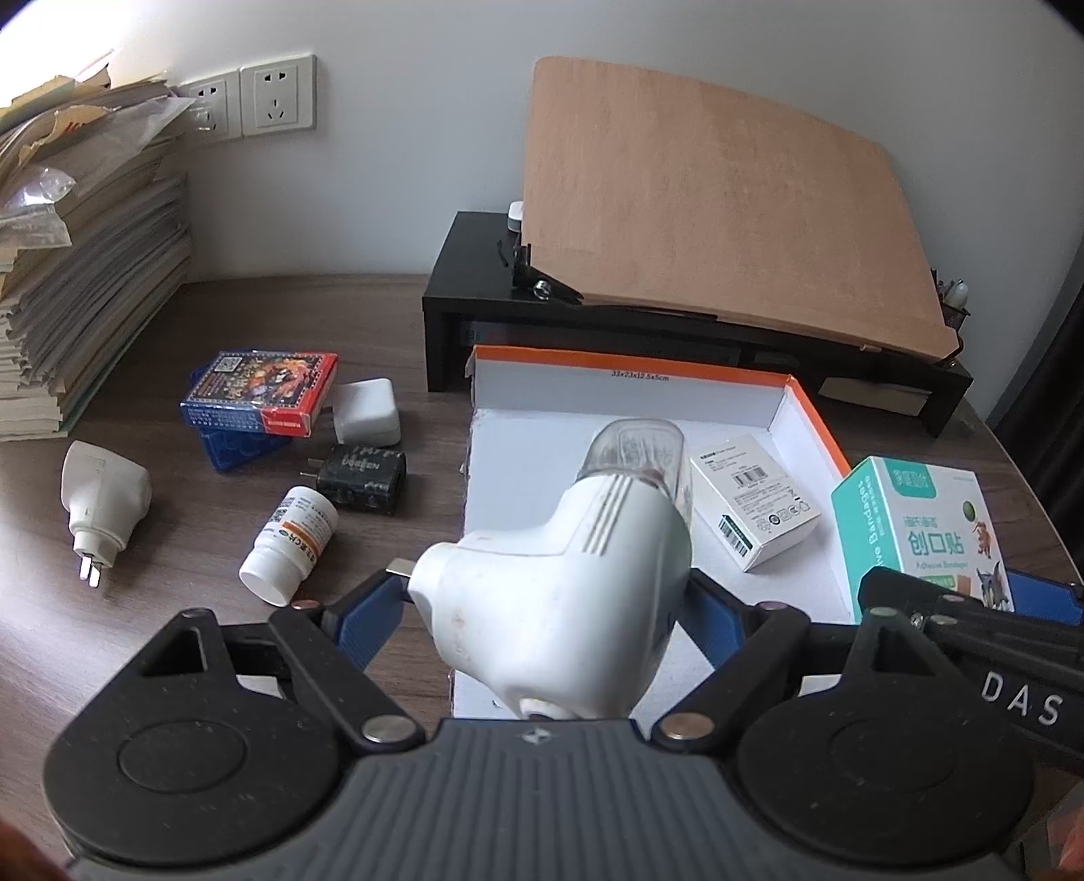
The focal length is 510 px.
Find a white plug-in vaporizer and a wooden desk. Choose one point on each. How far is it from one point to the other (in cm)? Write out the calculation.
White plug-in vaporizer: pixel (562, 583), depth: about 10.1 cm
Wooden desk: pixel (135, 604), depth: about 20.3 cm
Offset across the image: about 23.3 cm
Depth offset = 20.3 - 10.1 = 10.2 cm
Total distance = sqrt(offset across the image^2 + depth offset^2) = sqrt(23.3^2 + 10.2^2) = 25.4 cm
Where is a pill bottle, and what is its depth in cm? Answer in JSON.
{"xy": [291, 546], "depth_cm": 21.7}
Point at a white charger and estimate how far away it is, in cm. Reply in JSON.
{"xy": [366, 420], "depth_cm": 29.0}
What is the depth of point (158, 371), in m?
0.346
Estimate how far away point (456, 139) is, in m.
0.406
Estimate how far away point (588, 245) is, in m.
0.313
